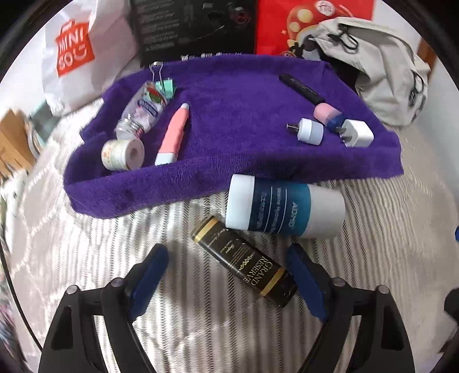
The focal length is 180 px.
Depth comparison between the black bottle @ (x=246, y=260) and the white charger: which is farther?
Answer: the white charger
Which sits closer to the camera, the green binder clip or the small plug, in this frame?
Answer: the small plug
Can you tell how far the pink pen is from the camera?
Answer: 146 mm
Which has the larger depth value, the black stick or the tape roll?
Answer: the black stick
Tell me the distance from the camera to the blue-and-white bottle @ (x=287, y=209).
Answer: 95 mm
